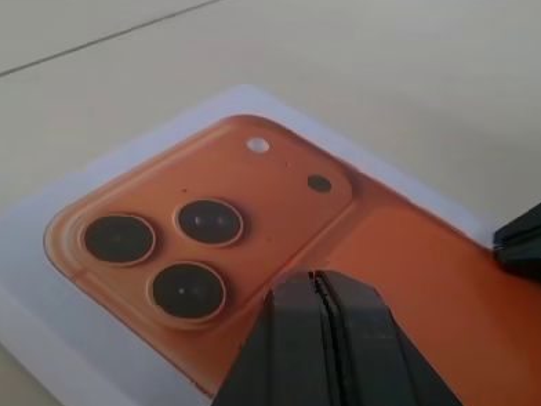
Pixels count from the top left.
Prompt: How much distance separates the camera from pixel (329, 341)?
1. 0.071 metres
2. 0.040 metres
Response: 1

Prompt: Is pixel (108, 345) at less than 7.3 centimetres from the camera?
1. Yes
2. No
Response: 2

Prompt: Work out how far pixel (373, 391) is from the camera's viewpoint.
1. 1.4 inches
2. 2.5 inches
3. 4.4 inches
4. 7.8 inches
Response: 2

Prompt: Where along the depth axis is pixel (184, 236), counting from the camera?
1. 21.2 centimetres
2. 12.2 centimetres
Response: 2

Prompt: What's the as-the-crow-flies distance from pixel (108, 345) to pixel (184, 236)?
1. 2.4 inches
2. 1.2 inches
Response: 2

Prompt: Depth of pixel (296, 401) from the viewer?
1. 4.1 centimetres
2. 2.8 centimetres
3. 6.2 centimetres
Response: 3

